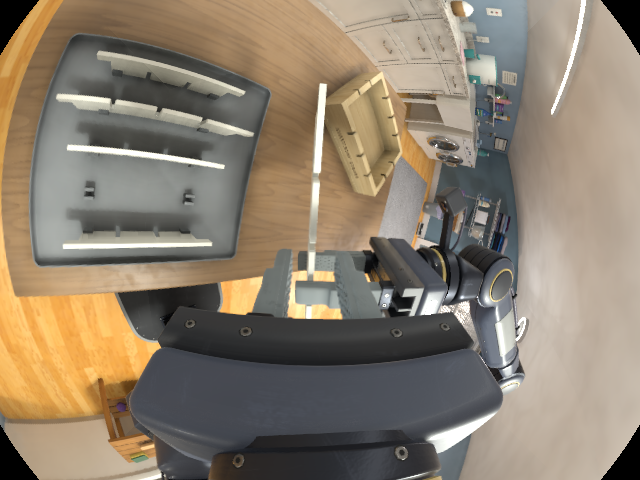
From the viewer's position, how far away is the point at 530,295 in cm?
197.2

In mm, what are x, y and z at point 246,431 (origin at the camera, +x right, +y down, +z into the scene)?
(-16, 42, 34)

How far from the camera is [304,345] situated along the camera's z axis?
0.06 metres

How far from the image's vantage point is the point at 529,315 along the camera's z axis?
185.6 centimetres

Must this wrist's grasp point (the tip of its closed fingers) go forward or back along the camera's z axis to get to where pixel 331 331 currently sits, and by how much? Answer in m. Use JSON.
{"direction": "back", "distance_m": 0.094}

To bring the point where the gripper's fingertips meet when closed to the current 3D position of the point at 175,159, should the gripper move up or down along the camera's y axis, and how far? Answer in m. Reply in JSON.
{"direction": "up", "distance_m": 0.104}

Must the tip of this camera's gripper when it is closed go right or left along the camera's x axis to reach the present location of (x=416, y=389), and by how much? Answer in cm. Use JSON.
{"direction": "right", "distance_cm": 3.1}

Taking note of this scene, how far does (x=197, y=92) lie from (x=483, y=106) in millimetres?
3246

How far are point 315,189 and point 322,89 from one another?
2.96 inches

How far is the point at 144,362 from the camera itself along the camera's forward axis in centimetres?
89.7

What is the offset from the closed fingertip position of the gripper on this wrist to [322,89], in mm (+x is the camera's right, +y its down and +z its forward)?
(6, -123, -30)

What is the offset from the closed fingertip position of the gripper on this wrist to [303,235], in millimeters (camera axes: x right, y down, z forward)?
(-31, -26, 312)

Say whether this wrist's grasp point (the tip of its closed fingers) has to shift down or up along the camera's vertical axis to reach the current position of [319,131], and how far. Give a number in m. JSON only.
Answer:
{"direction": "up", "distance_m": 0.093}

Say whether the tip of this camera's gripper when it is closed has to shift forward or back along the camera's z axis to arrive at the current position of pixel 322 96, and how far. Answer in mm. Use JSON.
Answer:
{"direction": "back", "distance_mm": 28}

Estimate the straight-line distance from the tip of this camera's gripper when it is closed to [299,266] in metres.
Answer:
0.08

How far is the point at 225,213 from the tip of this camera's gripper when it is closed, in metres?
0.22

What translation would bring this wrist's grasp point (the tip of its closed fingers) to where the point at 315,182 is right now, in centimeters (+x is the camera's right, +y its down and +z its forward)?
(0.1, -5.8, -0.3)

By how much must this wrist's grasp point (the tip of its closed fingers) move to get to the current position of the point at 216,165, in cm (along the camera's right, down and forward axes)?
(-12.0, -10.6, 7.5)

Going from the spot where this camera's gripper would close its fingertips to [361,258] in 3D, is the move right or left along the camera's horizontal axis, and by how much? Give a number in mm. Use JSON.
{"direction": "right", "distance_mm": 51}
